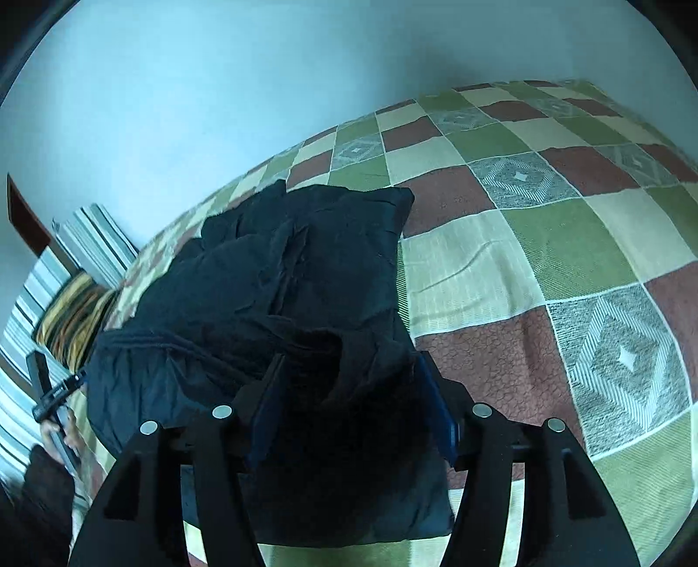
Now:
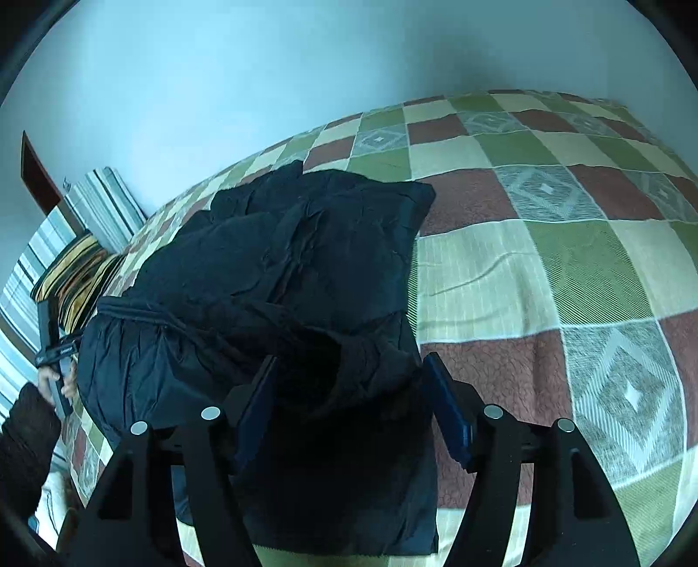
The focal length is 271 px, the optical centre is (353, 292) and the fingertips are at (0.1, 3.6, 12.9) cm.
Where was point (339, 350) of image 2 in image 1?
[339, 344]
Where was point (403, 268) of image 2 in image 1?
[390, 269]
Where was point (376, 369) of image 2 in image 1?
[375, 358]
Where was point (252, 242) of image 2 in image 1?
[246, 263]
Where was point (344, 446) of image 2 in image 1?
[352, 437]
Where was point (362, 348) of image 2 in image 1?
[361, 340]
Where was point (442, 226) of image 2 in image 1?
[424, 225]
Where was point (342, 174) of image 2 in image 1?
[324, 188]
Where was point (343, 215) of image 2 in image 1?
[329, 227]
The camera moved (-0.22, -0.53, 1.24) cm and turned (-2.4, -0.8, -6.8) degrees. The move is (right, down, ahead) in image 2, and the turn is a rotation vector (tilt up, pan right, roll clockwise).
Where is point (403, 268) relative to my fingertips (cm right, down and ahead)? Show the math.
In image 1: (390, 269)
Lens distortion: small
With the camera's turn undone = (390, 269) rotated by (2.4, 0.8, 6.8) degrees = (397, 262)
Parallax in x = 397 - 403 = -6 px, too small to triangulate
Estimated depth ≈ 18.8 cm
Right of the camera = (x - centre x) × depth / focal length = (403 - 353) × 18.8 / 271 = 3.5 cm
Down from the camera = (y - centre y) × depth / focal length = (268 - 292) × 18.8 / 271 = -1.7 cm
Offset = (right, down, depth) - fingertips = (3.5, -1.7, 18.8) - (0.1, 3.6, 12.9) = (3.4, -5.3, 5.9) cm
Is that point where the fingertips would close? no
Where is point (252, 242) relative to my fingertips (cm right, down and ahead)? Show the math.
In image 1: (246, 263)
Lens distortion: small
With the camera's turn undone = (246, 263) rotated by (2.4, 0.8, 6.8) degrees = (255, 239)
Parallax in x = 255 - 252 = 3 px, too small to triangulate
Estimated depth ≈ 26.0 cm
Right of the camera ≈ -10.2 cm
Down from the camera ≈ -5.1 cm
Offset = (right, down, depth) - fingertips = (-10.2, -5.1, 26.0) - (0.1, 3.6, 12.9) = (-10.3, -8.7, 13.1) cm
Is that point where the fingertips would close? no
